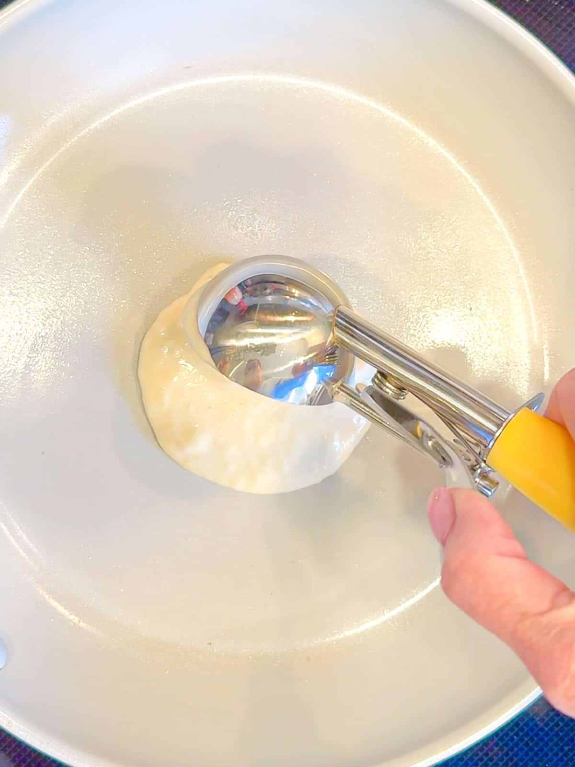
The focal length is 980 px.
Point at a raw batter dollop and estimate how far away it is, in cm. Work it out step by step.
Pixel: (235, 416)
Endpoints: (140, 358), (331, 473)
Span in pixels = sqrt((331 - 140)**2 + (473 - 358)**2) = 223 px
Real span ~ 8.5 cm
Depth = focal length * real span / span in pixels = 980 * 8.5 / 223 = 37.4 cm
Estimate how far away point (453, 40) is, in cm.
37.3
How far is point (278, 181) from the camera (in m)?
0.379
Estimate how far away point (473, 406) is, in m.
0.292
